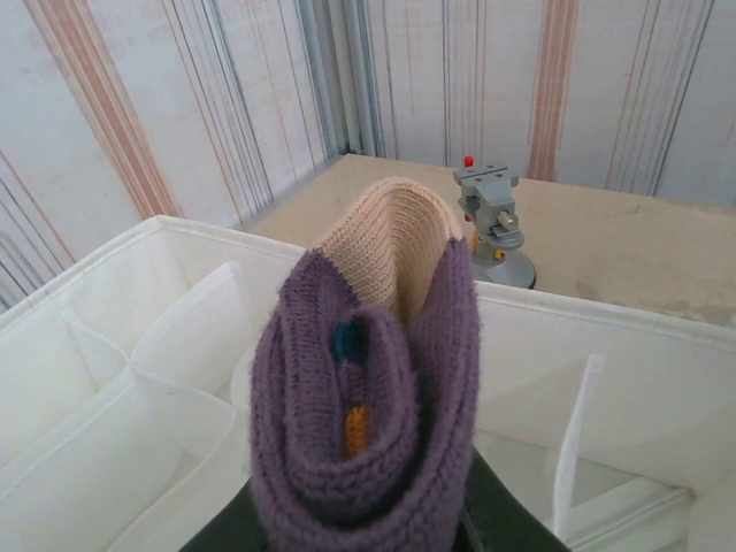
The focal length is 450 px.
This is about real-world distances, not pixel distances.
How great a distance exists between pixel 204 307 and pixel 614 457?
8.87 inches

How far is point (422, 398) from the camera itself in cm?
7.1

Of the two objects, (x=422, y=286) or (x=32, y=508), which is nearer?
(x=422, y=286)

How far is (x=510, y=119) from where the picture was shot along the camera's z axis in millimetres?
505

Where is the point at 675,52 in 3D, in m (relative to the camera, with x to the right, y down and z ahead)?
(0.278, -0.197, 0.395)

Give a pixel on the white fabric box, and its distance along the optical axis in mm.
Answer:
(644, 345), 168 mm

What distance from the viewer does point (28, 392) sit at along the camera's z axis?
220 millimetres

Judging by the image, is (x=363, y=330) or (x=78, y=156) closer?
(x=363, y=330)

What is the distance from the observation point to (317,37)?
1.760 feet

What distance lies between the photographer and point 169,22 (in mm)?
384

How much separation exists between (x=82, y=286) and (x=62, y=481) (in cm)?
10.6

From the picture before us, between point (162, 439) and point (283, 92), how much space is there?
41.5 cm

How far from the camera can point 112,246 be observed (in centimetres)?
25.9

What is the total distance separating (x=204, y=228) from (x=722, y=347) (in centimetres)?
24.9

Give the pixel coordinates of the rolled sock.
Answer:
[366,449]

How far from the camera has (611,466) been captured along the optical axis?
229mm

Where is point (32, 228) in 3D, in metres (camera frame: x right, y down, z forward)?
(-0.246, -0.033, 0.330)

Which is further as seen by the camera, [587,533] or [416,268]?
[587,533]

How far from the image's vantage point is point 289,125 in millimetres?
534
